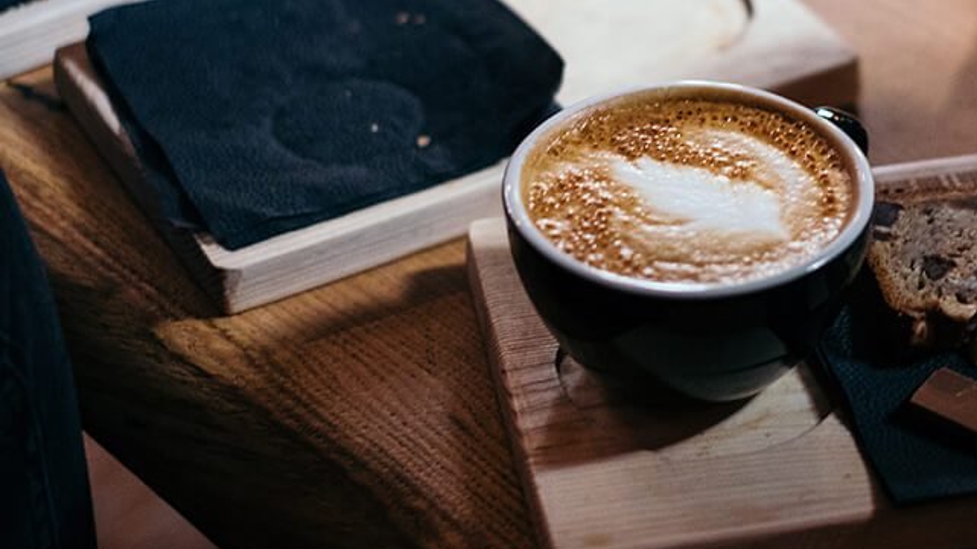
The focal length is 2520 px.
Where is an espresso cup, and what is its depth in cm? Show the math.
Position in the image: (691, 231)
Edge pixels: (510, 234), (868, 231)
Size in the image = √((868 − 510)² + (234 − 231)²) = 358 px
Real size ≈ 9.9 cm
Depth = focal length × real size ÷ size in the image = 2520 × 9.9 ÷ 358 = 69.7 cm
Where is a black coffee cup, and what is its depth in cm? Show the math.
Position in the image: (691, 314)
Edge pixels: (525, 282), (859, 266)
Size in the image = √((859 − 525)² + (282 − 266)²) = 334 px
Real size ≈ 9.0 cm
Depth = focal length × real size ÷ size in the image = 2520 × 9.0 ÷ 334 = 67.9 cm
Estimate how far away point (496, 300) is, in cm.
75.2
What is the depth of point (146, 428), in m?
0.771
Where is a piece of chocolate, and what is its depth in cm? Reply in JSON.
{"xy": [968, 411], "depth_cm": 69.7}
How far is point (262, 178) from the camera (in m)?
0.803
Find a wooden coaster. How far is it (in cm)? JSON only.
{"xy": [766, 460], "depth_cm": 69.6}
